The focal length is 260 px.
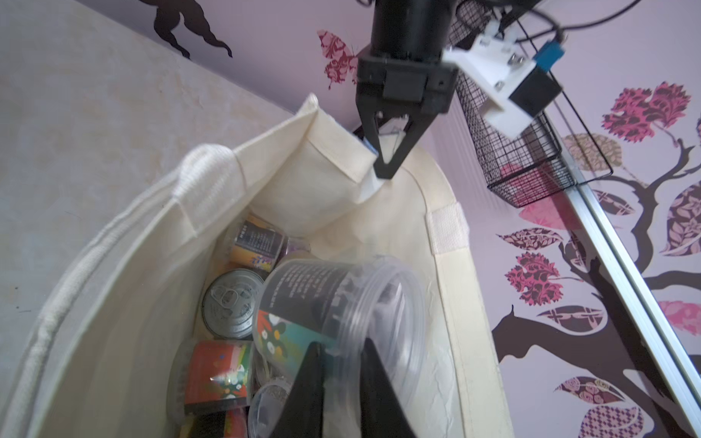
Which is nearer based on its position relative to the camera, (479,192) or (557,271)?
(557,271)

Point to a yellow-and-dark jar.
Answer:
[259, 247]

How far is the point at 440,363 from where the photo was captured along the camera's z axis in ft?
0.712

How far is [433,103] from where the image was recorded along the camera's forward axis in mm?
186

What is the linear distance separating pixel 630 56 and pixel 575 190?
219 mm

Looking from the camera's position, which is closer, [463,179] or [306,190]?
[306,190]

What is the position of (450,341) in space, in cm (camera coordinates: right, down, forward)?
(8.3, 9.5, 22.0)

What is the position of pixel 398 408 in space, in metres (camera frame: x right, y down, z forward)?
(0.012, 0.044, 0.065)

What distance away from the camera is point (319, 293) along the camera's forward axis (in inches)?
4.08

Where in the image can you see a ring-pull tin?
[233, 302]

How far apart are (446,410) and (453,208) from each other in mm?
154

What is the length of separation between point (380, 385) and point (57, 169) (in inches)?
16.77

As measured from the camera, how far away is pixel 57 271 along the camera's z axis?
0.868 feet

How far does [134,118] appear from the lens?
0.367 metres

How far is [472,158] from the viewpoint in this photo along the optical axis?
57.9 centimetres

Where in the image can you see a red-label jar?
(215, 369)

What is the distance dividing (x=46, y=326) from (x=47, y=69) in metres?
0.418

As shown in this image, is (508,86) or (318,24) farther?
(318,24)

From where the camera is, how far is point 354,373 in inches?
3.34

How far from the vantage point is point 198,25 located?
47.8cm
